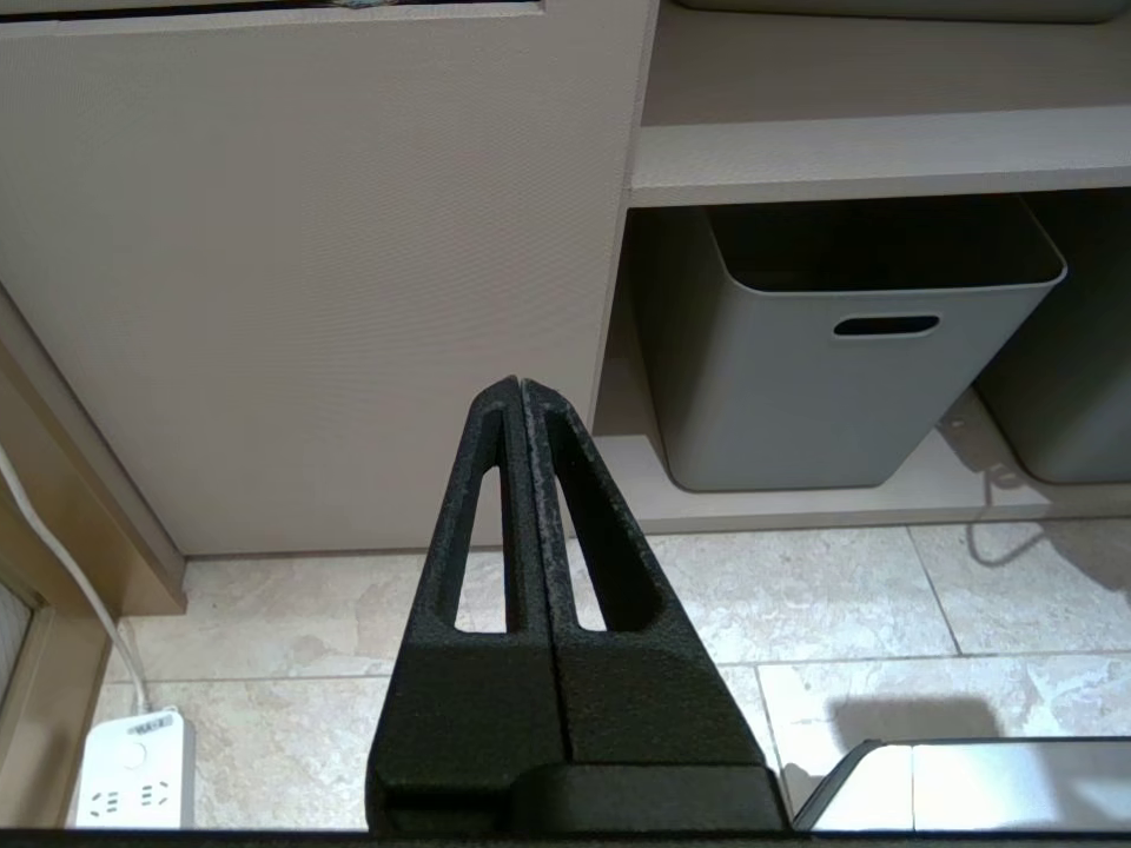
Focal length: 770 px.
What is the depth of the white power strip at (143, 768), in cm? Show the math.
Physical span ≈ 9.8 cm
Edges: (81, 767), (192, 769)
Apparent span = √((192 − 81)² + (769 − 767)²) = 111 px
Distance = focal length × physical span / apparent span = 770 × 9.8 / 111 = 68.0 cm
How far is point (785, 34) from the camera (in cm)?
59.1
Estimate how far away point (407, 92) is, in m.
0.41
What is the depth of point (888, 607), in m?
0.78
